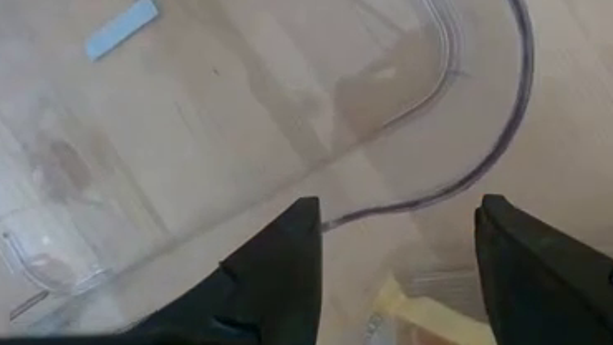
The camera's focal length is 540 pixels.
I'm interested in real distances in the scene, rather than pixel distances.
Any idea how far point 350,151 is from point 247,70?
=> 5.4 centimetres
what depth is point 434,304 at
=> 21.9 centimetres
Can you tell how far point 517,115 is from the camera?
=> 19.8 centimetres
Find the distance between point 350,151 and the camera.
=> 21.9 centimetres
